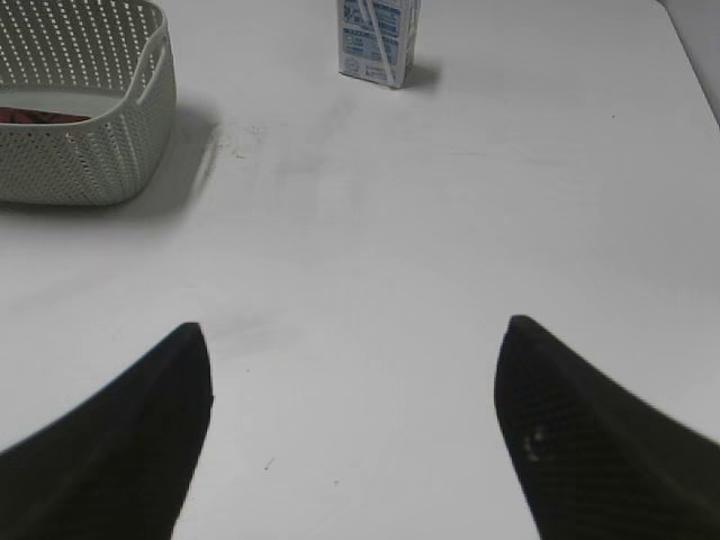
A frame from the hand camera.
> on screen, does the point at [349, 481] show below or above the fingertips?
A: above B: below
B
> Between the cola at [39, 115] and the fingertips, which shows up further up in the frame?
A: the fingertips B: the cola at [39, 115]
B
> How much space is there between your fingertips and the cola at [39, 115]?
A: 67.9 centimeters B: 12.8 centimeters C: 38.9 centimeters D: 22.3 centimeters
C
